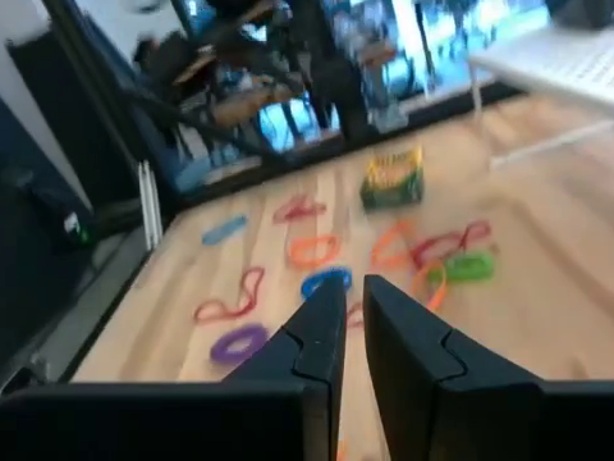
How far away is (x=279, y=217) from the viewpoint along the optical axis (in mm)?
599

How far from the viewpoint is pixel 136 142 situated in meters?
0.711

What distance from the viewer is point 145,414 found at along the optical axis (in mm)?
34

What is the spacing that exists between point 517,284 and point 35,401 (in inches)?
13.64

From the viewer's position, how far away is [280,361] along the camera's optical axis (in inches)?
2.50

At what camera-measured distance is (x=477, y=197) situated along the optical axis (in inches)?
17.75

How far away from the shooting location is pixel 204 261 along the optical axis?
563 millimetres

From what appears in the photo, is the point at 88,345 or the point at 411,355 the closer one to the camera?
the point at 411,355

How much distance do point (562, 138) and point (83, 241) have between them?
2.743 ft

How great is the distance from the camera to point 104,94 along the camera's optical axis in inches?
26.44

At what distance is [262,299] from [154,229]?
0.338 meters

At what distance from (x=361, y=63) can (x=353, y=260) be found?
1.222 feet

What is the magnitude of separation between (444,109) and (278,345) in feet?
2.256

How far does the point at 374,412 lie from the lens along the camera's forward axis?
27.6 centimetres

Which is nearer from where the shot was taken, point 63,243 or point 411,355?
point 411,355

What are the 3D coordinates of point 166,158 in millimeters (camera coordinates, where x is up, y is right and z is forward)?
(129, -250, 755)

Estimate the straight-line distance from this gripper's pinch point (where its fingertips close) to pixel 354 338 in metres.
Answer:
0.244

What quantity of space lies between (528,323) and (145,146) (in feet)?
2.105

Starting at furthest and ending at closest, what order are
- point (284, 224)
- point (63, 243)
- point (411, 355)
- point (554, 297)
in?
point (63, 243), point (284, 224), point (554, 297), point (411, 355)

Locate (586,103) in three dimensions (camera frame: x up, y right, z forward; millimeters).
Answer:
(80, 176, 253)

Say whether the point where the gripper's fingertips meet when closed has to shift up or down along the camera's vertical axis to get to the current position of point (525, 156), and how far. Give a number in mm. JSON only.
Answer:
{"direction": "up", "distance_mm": 105}

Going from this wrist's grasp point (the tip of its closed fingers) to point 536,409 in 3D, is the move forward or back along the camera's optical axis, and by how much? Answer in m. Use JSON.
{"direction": "back", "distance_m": 0.071}

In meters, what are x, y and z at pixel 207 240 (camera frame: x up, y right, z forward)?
(-0.014, -0.145, 0.621)

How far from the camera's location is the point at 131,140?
707 millimetres

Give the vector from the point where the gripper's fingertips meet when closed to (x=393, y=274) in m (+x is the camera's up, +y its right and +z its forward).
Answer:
(-0.024, 0.068, 0.284)

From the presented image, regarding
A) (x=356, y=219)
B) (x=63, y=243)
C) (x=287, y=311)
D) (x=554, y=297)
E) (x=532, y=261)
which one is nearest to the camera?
(x=554, y=297)

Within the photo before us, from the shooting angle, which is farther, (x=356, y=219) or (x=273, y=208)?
(x=273, y=208)
